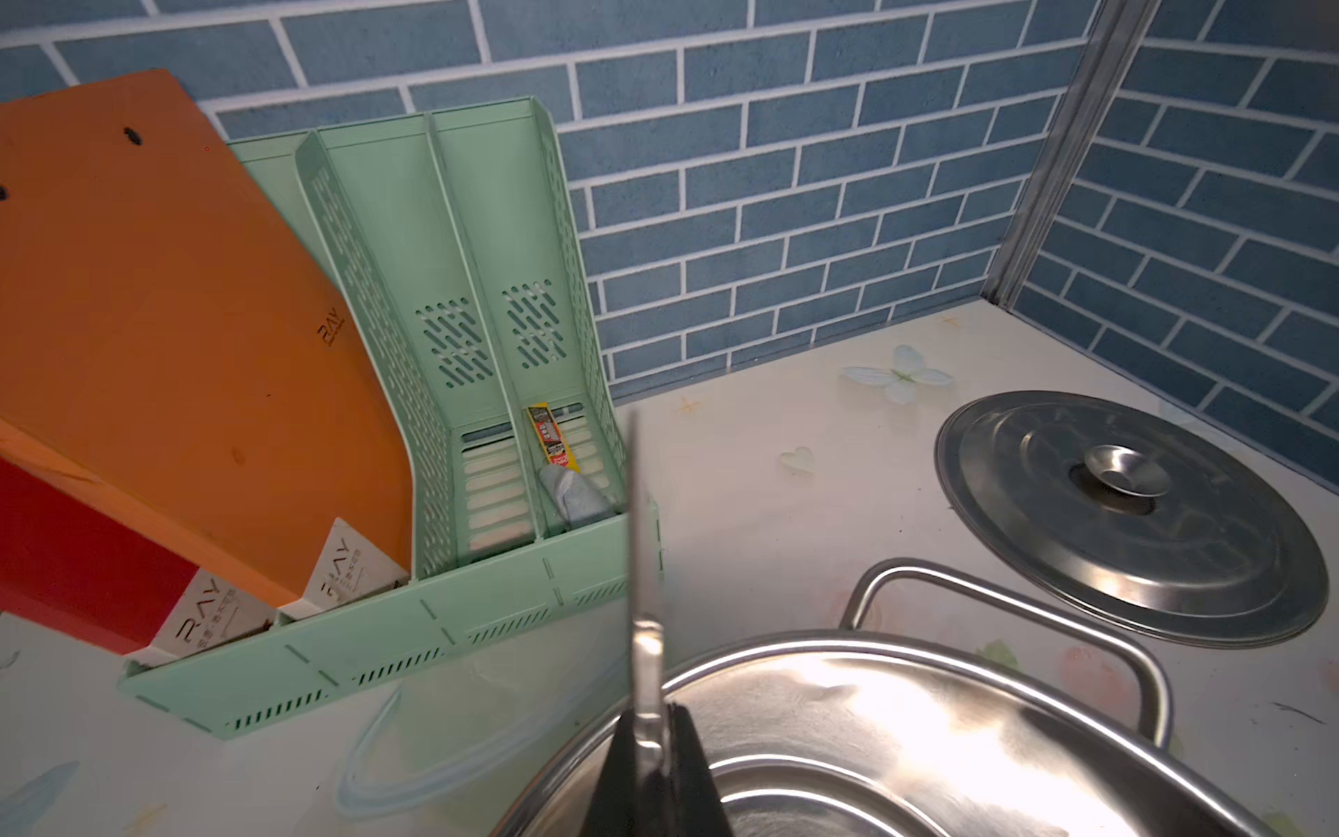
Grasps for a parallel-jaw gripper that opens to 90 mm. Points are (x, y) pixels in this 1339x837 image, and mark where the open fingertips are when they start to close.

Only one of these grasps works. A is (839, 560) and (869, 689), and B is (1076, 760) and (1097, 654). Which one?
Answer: A

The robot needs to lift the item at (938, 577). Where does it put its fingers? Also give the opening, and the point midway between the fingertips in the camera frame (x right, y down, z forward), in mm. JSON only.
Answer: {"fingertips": [[853, 549], [1004, 678]], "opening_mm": 70, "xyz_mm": [115, 64, 202]}

